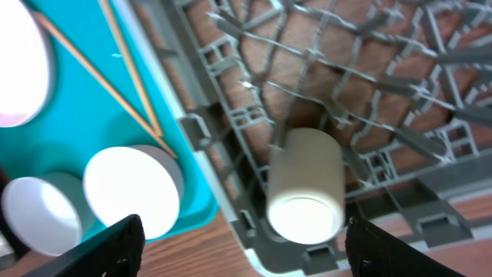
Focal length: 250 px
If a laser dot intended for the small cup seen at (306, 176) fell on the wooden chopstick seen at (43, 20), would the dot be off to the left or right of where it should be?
Left
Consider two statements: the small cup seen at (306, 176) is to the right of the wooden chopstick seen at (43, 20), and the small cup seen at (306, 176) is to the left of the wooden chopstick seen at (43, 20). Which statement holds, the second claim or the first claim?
The first claim
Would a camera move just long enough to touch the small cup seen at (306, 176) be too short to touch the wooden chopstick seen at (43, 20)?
Yes
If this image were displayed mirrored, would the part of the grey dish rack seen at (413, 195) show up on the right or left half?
Left
